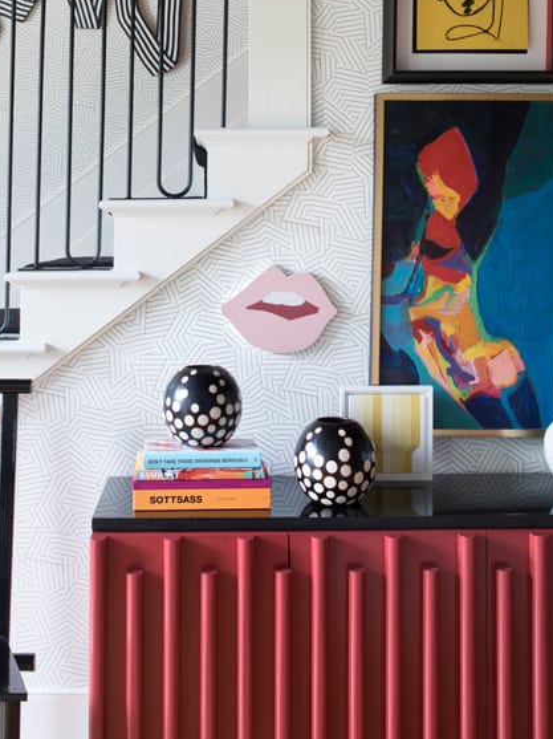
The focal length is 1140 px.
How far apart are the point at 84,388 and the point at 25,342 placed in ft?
0.67

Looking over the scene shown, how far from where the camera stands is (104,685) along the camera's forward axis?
2.58m

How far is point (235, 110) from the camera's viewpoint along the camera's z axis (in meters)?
4.37

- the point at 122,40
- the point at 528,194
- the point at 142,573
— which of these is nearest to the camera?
the point at 142,573

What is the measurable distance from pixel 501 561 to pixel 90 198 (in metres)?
2.28

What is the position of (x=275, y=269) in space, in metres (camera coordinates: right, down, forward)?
(0.00, -0.27, 3.03)

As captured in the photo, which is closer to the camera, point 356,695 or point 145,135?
point 356,695

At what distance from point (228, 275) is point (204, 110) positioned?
4.60ft

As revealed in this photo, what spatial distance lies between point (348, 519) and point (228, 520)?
27cm

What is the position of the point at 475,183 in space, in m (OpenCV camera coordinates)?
(0.53, -0.49, 3.01)

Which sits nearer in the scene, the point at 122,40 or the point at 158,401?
the point at 158,401

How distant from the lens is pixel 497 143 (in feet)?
9.86

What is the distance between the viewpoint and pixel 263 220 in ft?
10.00

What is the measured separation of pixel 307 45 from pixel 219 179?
0.42 meters

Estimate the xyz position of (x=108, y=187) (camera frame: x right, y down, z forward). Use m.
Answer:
(-0.63, -0.68, 4.18)

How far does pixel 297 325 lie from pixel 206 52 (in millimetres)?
1637

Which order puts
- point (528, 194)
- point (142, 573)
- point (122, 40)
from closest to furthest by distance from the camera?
point (142, 573), point (528, 194), point (122, 40)

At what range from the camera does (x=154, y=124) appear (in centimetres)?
422

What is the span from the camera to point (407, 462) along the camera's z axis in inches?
118

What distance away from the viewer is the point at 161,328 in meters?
3.06

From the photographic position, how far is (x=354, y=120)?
302 centimetres

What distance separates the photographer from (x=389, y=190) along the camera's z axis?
3.02 m
